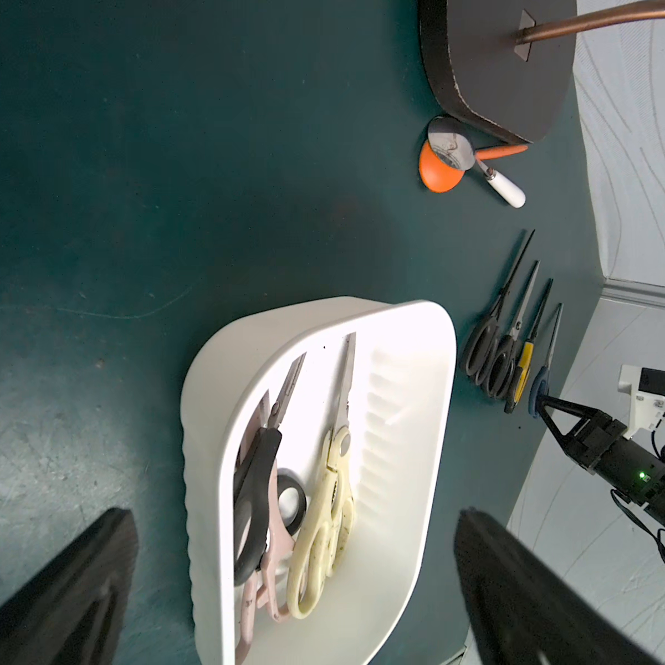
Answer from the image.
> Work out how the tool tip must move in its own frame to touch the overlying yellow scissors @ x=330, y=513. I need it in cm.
2.2 cm to the right, 13.8 cm down, 11.1 cm forward
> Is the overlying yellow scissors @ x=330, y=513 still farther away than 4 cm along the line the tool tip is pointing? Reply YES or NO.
YES
